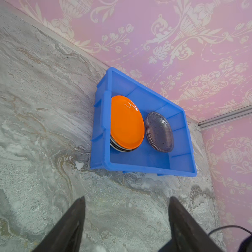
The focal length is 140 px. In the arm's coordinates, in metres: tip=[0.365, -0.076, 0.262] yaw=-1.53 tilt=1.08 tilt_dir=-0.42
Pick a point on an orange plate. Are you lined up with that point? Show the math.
Orange plate: at (126, 121)
Going straight down, the gripper lands at: (40, 200)
Error right in the picture ≈ 0.178 m
Error up in the picture ≈ 0.194 m
Picture right, in the arm's axes = (cos(yaw), sin(yaw)) = (cos(-1.53), sin(-1.53)) = (0.041, -0.999)
Picture up, in the arm's axes = (-sin(yaw), cos(yaw)) = (0.999, 0.041)
Move = error right · picture right + error up · picture up = 0.178 · (0.041, -0.999) + 0.194 · (0.999, 0.041) = (0.201, -0.170) m
New position = tip + move = (0.365, -0.076) + (0.201, -0.170) = (0.566, -0.246) m
Length of the move = √(0.201² + (-0.170)²) = 0.263 m
Lined up (within 0.02 m)? 0.263 ≥ 0.02, so no
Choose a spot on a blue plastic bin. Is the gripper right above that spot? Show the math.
Blue plastic bin: at (150, 162)
Going straight down, the gripper lands at: (40, 200)
Error right in the picture ≈ 0.304 m
Error up in the picture ≈ 0.102 m
Picture right, in the arm's axes = (cos(yaw), sin(yaw)) = (cos(-1.53), sin(-1.53)) = (0.041, -0.999)
Picture up, in the arm's axes = (-sin(yaw), cos(yaw)) = (0.999, 0.041)
Move = error right · picture right + error up · picture up = 0.304 · (0.041, -0.999) + 0.102 · (0.999, 0.041) = (0.114, -0.300) m
New position = tip + move = (0.365, -0.076) + (0.114, -0.300) = (0.479, -0.376) m
Length of the move = √(0.114² + (-0.300)²) = 0.321 m
Lined up (within 0.02 m)? 0.321 ≥ 0.02, so no
